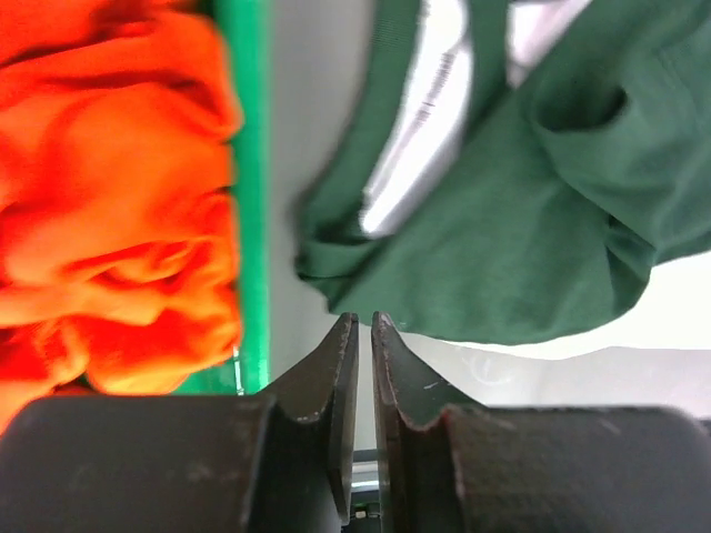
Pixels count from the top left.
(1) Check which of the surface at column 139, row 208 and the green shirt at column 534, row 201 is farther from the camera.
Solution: green shirt at column 534, row 201
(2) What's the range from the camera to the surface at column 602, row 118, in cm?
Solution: 18.7
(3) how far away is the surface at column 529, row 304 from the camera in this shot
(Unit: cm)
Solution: 24.1
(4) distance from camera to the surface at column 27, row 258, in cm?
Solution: 12.7
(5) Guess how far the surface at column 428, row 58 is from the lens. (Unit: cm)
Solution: 19.8
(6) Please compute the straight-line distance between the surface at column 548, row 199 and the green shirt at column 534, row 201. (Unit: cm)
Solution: 0.8
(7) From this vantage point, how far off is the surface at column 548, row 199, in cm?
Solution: 21.5
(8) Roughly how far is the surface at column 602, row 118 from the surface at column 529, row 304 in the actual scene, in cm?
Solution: 10.2
